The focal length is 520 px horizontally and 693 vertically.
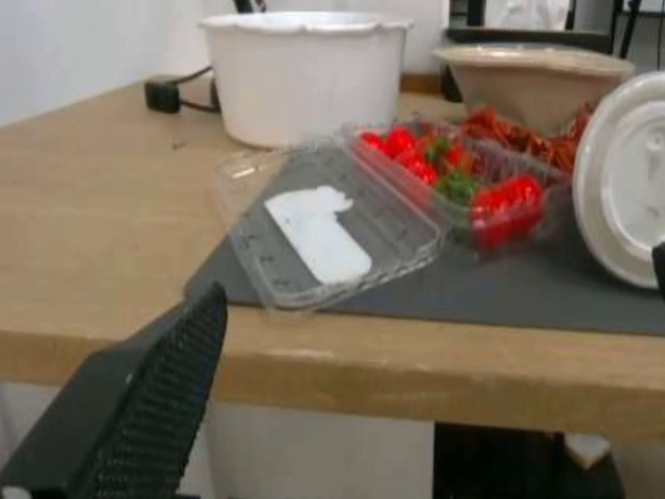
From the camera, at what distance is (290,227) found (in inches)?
13.15

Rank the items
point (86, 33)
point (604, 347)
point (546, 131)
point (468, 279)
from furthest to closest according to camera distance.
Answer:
point (86, 33), point (546, 131), point (468, 279), point (604, 347)

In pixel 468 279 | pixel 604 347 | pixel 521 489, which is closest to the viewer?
pixel 604 347

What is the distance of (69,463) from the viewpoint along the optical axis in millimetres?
76

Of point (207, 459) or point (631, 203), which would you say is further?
point (207, 459)

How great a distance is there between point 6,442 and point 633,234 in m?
1.265

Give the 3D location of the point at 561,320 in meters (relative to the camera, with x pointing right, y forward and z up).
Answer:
(0.114, 0.243, -0.026)

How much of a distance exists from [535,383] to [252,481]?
3.181 feet

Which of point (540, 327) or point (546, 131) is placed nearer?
point (540, 327)

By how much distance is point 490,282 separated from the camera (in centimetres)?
27.6

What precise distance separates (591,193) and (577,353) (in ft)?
0.242

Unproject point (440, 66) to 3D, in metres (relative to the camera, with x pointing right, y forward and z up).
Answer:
(0.166, 0.758, 0.205)

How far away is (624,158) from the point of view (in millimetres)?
250

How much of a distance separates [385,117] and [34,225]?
12.25 inches

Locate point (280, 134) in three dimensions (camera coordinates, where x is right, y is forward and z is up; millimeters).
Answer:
(-46, 493, 81)

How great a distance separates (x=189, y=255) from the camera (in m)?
0.319

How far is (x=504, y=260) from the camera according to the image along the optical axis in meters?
0.296

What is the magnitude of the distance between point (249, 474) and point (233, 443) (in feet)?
0.206

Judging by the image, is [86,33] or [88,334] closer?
[88,334]

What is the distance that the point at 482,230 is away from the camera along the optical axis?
286mm

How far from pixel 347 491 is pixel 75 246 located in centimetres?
83.9

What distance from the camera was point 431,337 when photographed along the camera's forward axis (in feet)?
0.784

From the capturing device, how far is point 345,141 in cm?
40.3
